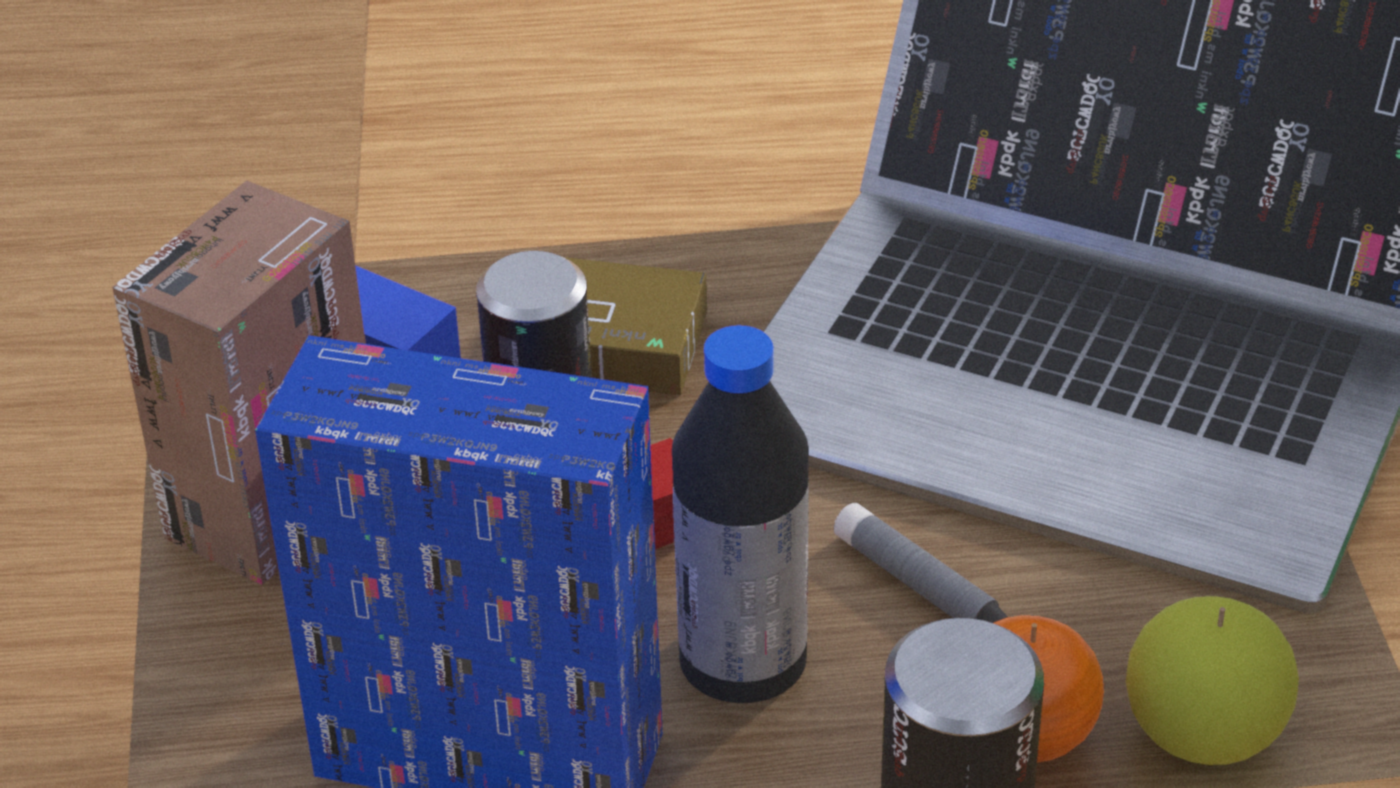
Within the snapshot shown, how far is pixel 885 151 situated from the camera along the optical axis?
154.8cm

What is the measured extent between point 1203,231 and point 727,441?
421mm

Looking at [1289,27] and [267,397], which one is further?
[1289,27]

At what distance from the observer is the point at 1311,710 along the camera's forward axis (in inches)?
49.66

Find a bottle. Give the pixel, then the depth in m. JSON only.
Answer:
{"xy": [741, 527], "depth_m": 1.197}

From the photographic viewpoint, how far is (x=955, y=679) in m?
1.11

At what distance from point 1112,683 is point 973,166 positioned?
1.211ft

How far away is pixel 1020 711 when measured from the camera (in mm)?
1103

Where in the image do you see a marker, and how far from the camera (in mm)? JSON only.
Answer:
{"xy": [915, 566], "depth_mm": 1314}

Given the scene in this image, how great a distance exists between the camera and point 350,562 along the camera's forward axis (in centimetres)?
114.0

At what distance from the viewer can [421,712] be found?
1.19 m

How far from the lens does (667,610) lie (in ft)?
4.33

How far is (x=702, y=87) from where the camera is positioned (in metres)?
1.66

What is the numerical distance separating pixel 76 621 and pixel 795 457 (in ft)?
3.79

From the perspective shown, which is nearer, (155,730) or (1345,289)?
(155,730)

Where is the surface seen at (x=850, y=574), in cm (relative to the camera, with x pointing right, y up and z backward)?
(7.4, -8.9, -133.5)

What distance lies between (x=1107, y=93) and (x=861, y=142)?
0.17 meters

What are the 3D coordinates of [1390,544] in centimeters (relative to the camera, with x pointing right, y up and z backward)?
(34.3, -7.5, -134.4)

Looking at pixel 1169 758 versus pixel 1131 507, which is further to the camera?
pixel 1131 507
